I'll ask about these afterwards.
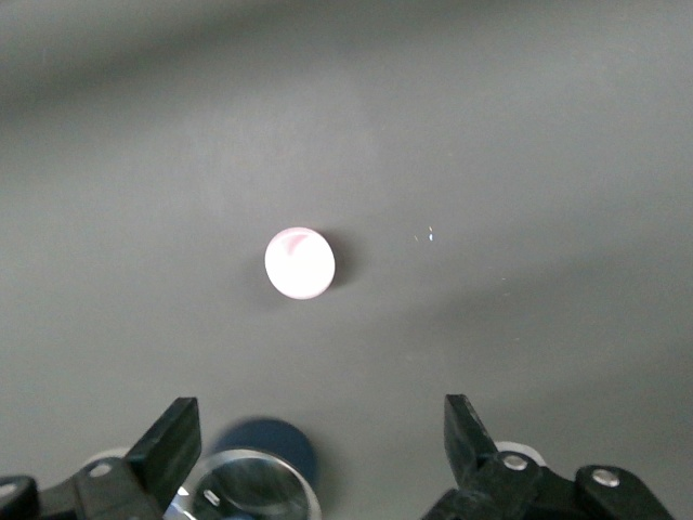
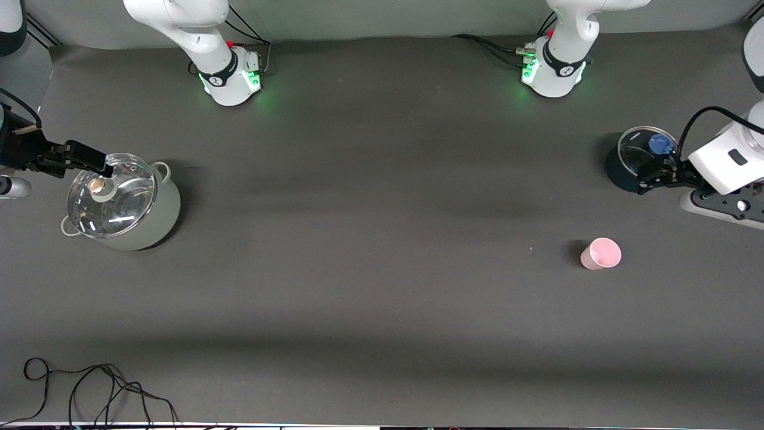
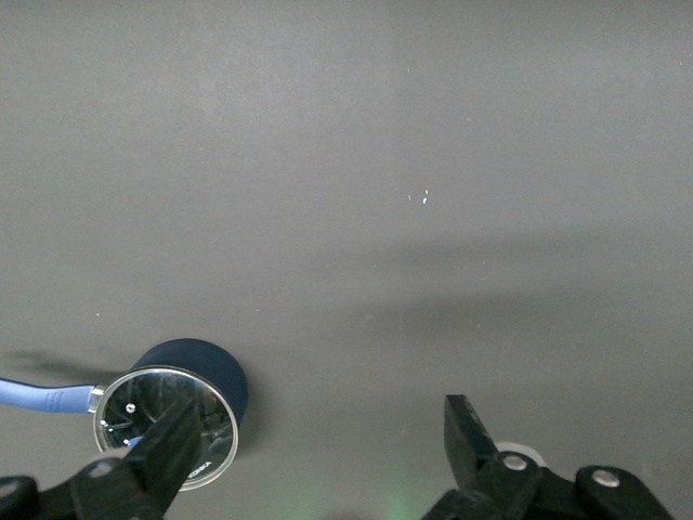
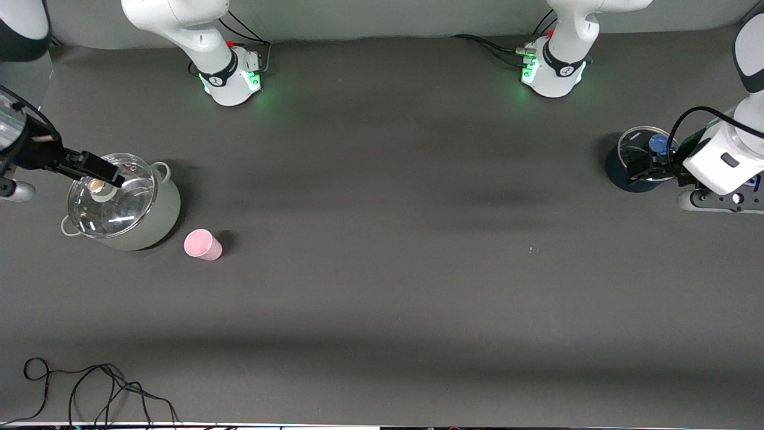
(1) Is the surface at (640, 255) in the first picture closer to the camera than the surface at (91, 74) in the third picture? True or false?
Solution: false
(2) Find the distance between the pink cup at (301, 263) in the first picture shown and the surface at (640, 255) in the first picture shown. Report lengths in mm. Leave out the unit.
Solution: 437
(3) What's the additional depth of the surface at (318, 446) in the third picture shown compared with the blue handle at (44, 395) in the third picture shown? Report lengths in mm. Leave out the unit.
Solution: 104
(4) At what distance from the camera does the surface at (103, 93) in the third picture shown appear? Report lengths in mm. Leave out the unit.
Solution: 473
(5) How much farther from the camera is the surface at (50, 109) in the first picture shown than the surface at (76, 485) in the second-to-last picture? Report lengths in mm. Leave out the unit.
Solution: 418
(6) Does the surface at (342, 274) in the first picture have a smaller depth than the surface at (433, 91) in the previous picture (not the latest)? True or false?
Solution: false
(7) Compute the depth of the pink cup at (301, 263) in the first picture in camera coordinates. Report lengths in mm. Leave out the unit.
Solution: 503
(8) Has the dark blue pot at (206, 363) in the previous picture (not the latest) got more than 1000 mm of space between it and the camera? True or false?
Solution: false
